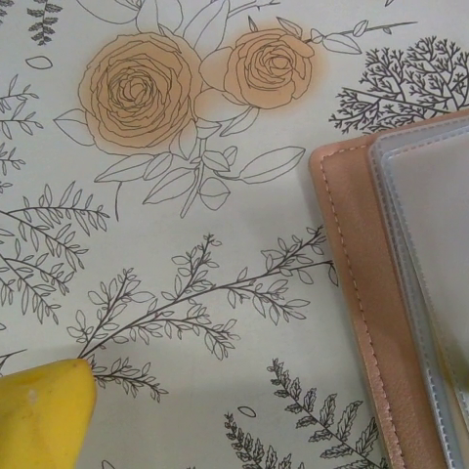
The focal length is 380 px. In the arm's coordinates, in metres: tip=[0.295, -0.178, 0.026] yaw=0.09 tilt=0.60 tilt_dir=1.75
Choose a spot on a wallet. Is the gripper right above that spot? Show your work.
Wallet: pixel (442, 207)
Spot straight below the gripper: (284, 364)
Offset right in the picture ~ 0.043 m
Offset up in the picture ~ 0.042 m
Picture right, in the arm's axes = (cos(yaw), sin(yaw)) = (cos(0.09), sin(0.09)) = (0.996, 0.090)
Picture up, in the arm's axes = (-sin(yaw), cos(yaw)) = (-0.090, 0.996)
Move = offset right * picture right + offset up * picture up = 0.043 * (0.996, 0.090) + 0.042 * (-0.090, 0.996) = (0.039, 0.046) m
Goal = tip + move = (0.295, -0.178) + (0.039, 0.046) = (0.334, -0.132) m
Distance to move = sqrt(0.039**2 + 0.046**2) = 0.060 m
Lined up (within 0.02 m)? 0.060 >= 0.02, so no
